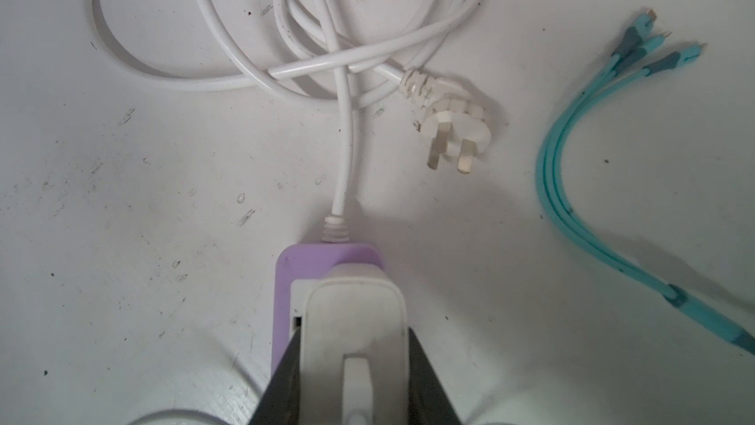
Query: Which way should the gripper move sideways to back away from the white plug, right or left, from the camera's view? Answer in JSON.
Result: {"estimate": "left"}
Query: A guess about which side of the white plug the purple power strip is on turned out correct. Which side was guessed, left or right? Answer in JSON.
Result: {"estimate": "left"}
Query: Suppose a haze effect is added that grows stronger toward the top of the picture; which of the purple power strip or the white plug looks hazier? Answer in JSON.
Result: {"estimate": "the white plug"}
